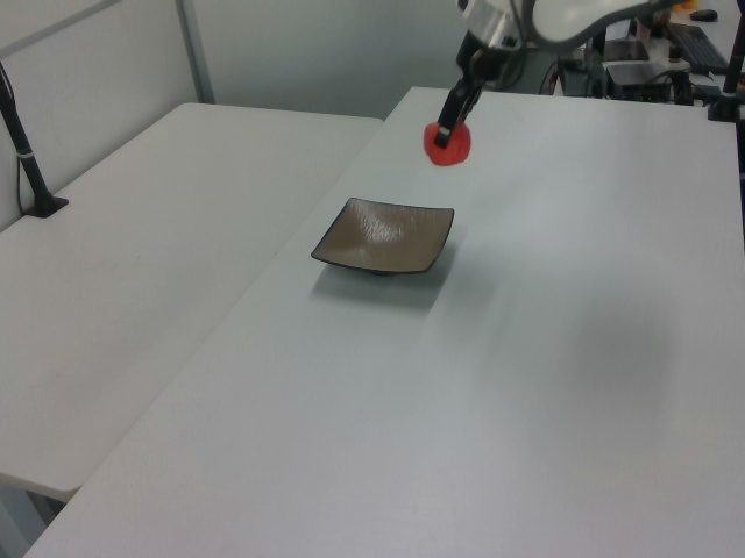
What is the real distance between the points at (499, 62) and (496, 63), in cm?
0.6
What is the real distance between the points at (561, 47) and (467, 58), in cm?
18.2
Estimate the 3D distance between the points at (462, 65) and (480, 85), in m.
0.06
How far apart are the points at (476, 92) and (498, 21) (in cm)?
12.0
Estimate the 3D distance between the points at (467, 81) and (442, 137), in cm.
9.6
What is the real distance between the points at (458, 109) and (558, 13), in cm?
22.8
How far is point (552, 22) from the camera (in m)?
0.87
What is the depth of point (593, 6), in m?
0.85
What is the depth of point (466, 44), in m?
1.04
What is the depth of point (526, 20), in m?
0.90
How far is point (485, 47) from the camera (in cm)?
106.2
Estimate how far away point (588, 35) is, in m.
0.88
